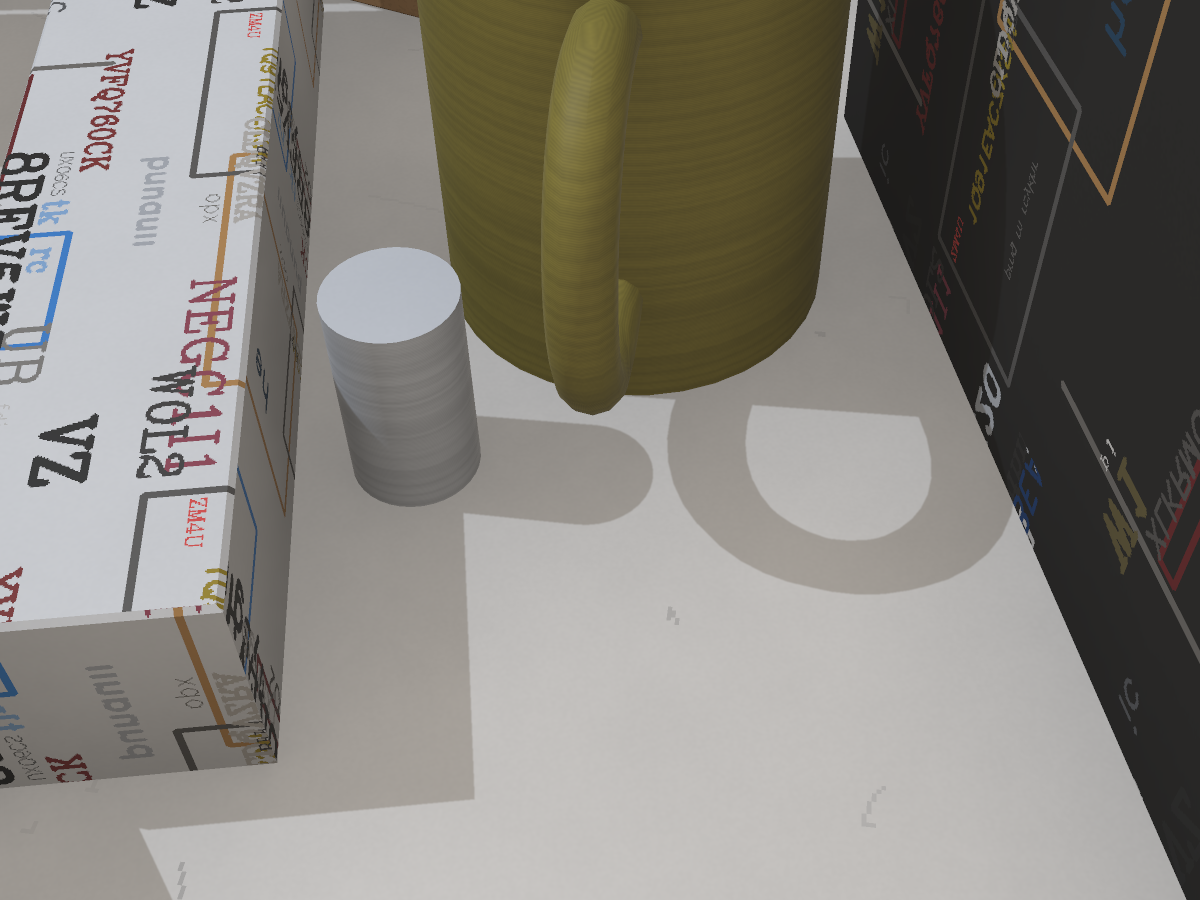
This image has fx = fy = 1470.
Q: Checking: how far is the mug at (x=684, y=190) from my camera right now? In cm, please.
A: Around 22.0 cm.
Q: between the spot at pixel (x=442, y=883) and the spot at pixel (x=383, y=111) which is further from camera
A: The spot at pixel (x=383, y=111) is the more distant one.
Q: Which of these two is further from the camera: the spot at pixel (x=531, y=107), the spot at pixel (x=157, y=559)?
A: It's the spot at pixel (x=531, y=107).
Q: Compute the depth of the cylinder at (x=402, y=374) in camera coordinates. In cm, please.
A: Estimated at 21.4 cm.
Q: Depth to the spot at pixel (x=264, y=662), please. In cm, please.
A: Close to 20.1 cm.
